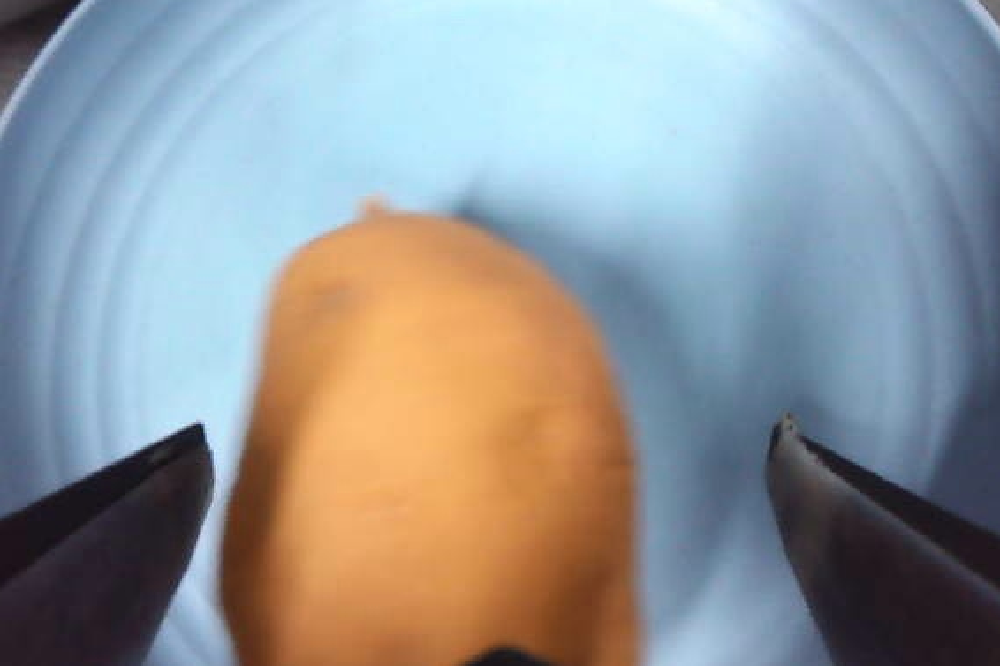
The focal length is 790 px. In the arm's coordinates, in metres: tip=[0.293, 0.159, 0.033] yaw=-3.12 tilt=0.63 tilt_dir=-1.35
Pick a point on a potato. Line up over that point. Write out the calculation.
Potato: pixel (435, 454)
Going straight down, the gripper lands at: (492, 446)
Offset right in the image ~ -0.002 m
Offset up in the image ~ -0.003 m
Image right, in the arm's axes = (cos(yaw), sin(yaw)) = (cos(-3.12), sin(-3.12)) = (-1.000, -0.022)
Image up, in the arm's axes = (-sin(yaw), cos(yaw)) = (0.022, -1.000)
Move = offset right * image right + offset up * image up = -0.002 * (-1.000, -0.022) + (-0.003) * (0.022, -1.000) = (0.002, 0.003) m
Goal = tip + move = (0.293, 0.159) + (0.002, 0.003) = (0.295, 0.162) m
Length of the move = sqrt(0.002**2 + 0.003**2) = 0.004 m
Lined up to begin with (within 0.02 m)? 0.004 < 0.02, so yes
